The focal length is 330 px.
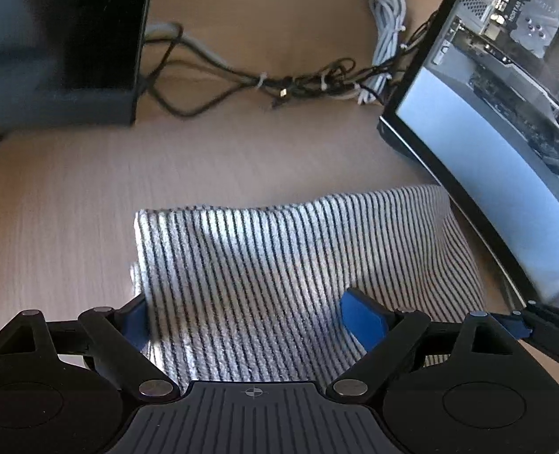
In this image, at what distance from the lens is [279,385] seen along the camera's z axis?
0.062 metres

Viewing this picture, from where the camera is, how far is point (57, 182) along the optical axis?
199 mm

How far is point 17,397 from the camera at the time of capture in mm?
42

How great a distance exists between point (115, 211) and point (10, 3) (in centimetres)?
15.4

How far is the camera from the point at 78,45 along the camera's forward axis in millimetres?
100

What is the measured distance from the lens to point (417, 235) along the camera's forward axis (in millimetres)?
162

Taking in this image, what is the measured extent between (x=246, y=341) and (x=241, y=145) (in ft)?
0.703

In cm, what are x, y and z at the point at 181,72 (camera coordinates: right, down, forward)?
(-10.6, -17.0, 32.1)

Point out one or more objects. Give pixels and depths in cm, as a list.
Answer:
- folded black-and-white striped garment [277,274]: 13.4 cm
- wooden desk [30,230]: 16.9 cm

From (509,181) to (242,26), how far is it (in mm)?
340

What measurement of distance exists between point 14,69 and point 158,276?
0.112 metres

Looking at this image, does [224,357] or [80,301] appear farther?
[80,301]

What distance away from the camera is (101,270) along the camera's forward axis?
0.577ft

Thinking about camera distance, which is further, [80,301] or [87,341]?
[80,301]

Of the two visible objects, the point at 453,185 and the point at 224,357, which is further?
the point at 453,185

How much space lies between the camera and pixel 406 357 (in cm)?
7.3

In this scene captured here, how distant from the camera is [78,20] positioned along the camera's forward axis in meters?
0.093

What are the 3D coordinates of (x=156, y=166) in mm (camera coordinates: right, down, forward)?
(-97, -48, 245)
